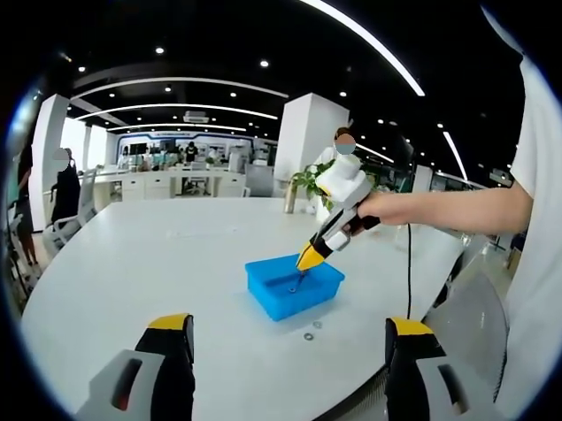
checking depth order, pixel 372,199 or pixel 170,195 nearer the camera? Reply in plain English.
Pixel 372,199, it seems.
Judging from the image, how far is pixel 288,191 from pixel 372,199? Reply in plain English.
roughly 734 mm
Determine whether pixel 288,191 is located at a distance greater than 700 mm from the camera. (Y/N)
Y
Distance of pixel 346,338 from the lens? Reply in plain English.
That's 243 mm.
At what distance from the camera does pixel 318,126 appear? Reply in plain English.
Approximately 3075 mm.
